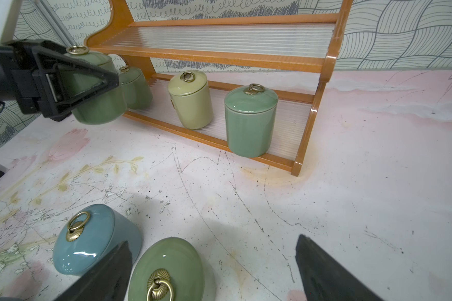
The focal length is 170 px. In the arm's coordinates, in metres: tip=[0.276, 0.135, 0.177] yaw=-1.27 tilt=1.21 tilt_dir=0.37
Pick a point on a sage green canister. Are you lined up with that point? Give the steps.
Sage green canister: pixel (104, 108)
Spot straight below the gripper: (235, 289)
Gap right in the image ~ -0.158 m
Gap up in the image ~ 0.176 m
Image right, in the arm's axes = (cos(yaw), sin(yaw)) = (cos(-1.27), sin(-1.27)) = (0.296, -0.955)
Image up, in the arm's axes = (-sin(yaw), cos(yaw)) = (0.955, 0.296)
Move = gap right * image right + gap up * image up = -0.158 * (0.296, -0.955) + 0.176 * (0.955, 0.296) = (0.121, 0.203) m
Target = tip + move = (0.276, 0.135) + (0.121, 0.203) = (0.397, 0.338) m
Length of the move = sqrt(0.121**2 + 0.203**2) = 0.236 m
Lined up (within 0.02 m)? 0.236 >= 0.02, so no
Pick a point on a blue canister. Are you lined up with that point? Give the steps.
Blue canister: pixel (97, 228)
Spot straight below the gripper: (235, 289)
Gap right in the image ~ -0.152 m
Gap up in the image ~ 0.046 m
Image right, in the arm's axes = (cos(yaw), sin(yaw)) = (cos(-1.27), sin(-1.27)) = (0.296, -0.955)
Image up, in the arm's axes = (-sin(yaw), cos(yaw)) = (0.955, 0.296)
Move = gap right * image right + gap up * image up = -0.152 * (0.296, -0.955) + 0.046 * (0.955, 0.296) = (-0.001, 0.159) m
Target = tip + move = (0.276, 0.135) + (-0.001, 0.159) = (0.275, 0.294) m
Length of the move = sqrt((-0.001)**2 + 0.159**2) = 0.159 m
Lined up (within 0.02 m)? 0.159 >= 0.02, so no
